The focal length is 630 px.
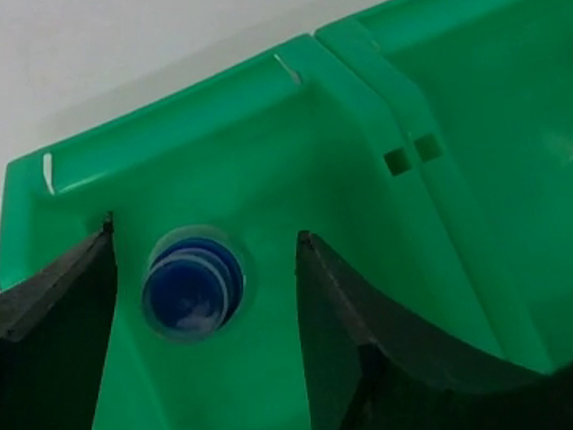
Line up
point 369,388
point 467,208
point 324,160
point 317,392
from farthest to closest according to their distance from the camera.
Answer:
point 324,160 → point 467,208 → point 317,392 → point 369,388

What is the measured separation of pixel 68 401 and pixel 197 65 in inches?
6.88

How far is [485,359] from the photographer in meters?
0.081

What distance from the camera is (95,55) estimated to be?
0.252m

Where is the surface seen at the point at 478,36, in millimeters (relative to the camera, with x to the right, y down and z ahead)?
(71, -67, 237)

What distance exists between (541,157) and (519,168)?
1.0 cm

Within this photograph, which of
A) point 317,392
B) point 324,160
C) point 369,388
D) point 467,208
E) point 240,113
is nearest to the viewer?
point 369,388

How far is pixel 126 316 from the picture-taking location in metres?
0.244

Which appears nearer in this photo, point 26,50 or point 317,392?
point 317,392

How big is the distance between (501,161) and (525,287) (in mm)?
50

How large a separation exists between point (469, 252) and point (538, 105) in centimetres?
11.0

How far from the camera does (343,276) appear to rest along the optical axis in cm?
11.7

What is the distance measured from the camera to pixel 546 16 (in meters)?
0.248

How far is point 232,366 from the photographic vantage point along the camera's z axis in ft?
0.815

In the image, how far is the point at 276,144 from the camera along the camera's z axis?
248mm

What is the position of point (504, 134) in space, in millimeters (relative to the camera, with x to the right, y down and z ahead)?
(87, -33, 260)

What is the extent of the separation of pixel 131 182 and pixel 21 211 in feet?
0.135

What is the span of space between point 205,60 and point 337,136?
0.076 metres

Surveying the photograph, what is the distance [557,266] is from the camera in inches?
10.16

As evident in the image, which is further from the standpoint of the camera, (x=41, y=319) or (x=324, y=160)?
(x=324, y=160)

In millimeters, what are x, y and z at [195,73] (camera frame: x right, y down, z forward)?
(-37, -58, 254)

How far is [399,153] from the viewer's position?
7.07 inches
